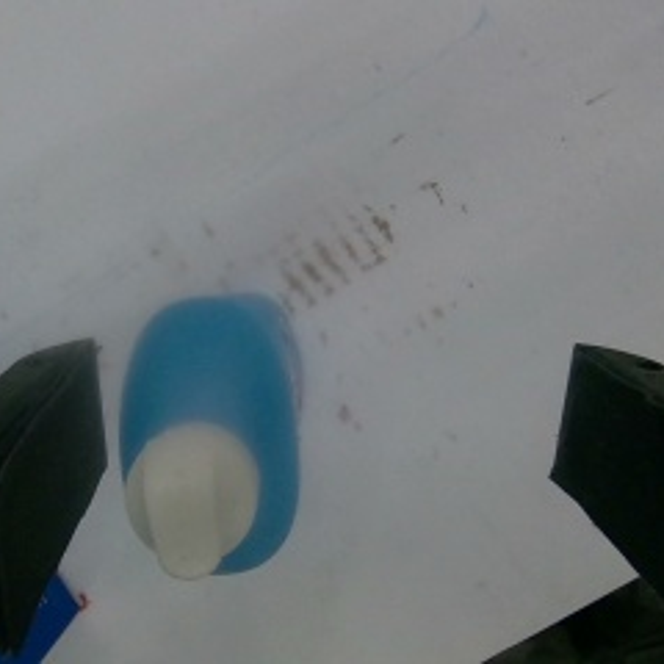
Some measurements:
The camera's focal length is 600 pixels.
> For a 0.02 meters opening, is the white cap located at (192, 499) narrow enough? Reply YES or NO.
NO
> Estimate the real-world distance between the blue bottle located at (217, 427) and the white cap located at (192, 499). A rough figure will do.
approximately 2 centimeters
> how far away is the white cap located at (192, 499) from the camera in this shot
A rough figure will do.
approximately 14 centimeters
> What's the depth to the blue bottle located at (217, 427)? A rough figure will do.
approximately 15 centimeters
